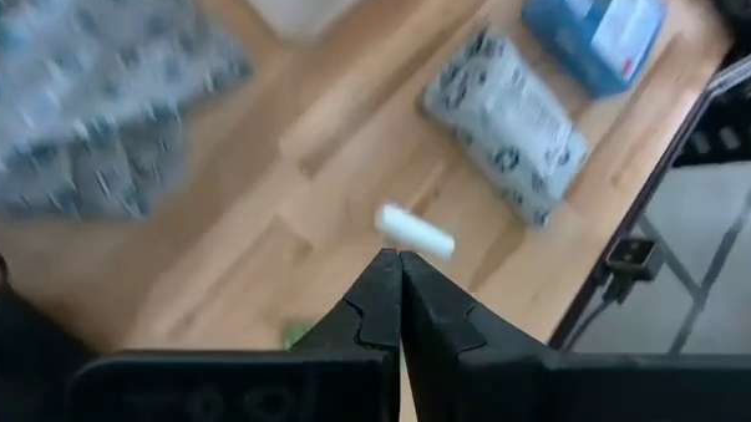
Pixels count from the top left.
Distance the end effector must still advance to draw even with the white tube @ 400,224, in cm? 23.5
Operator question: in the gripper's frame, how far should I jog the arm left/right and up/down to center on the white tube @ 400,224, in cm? 2.0 to the right, 8.7 down
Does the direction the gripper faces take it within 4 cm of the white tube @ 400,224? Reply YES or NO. NO
